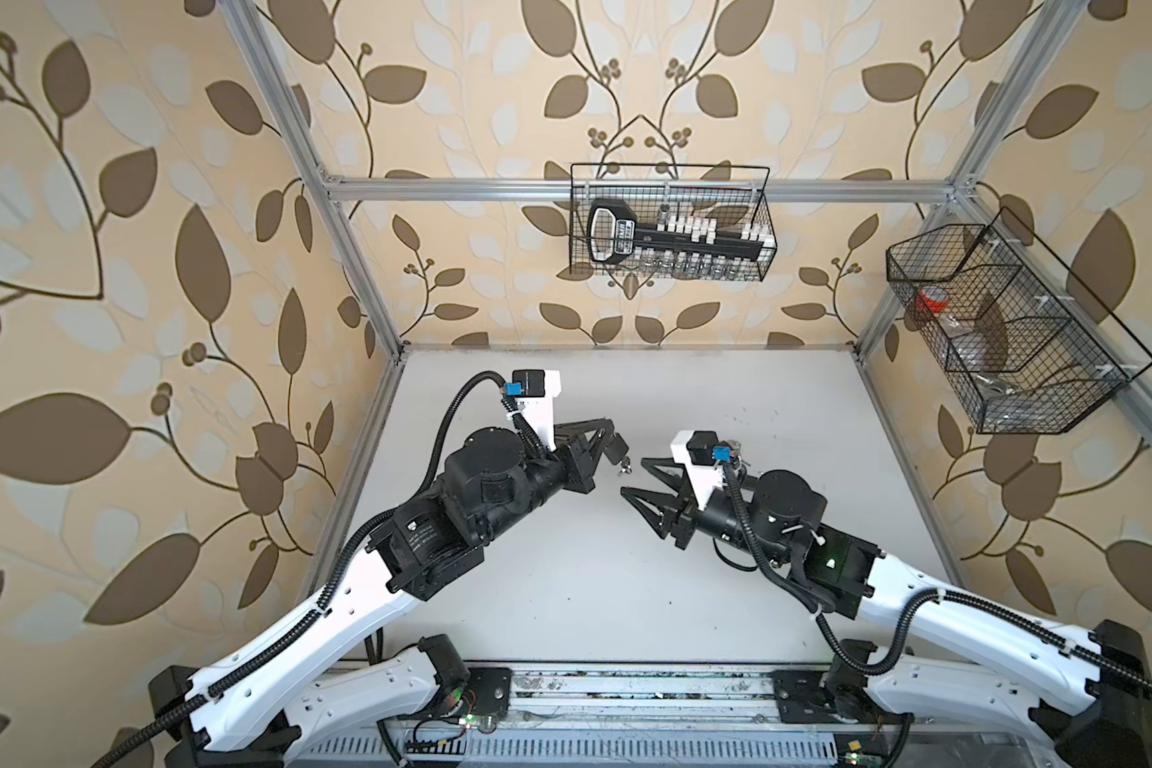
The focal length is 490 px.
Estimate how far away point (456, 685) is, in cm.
66.0
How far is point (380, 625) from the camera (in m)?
0.45
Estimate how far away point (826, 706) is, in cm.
73.6
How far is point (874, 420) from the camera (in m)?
1.10
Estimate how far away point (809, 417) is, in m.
1.09
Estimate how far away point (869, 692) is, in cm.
62.0
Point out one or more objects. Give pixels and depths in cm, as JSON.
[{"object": "aluminium base rail", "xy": [657, 714], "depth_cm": 74.4}]
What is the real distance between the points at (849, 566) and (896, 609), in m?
0.05
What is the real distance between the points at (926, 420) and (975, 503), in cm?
18.0
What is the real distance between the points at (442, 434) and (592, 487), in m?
0.19
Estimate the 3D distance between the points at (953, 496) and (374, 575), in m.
1.04
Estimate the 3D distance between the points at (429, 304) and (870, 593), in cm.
104.5
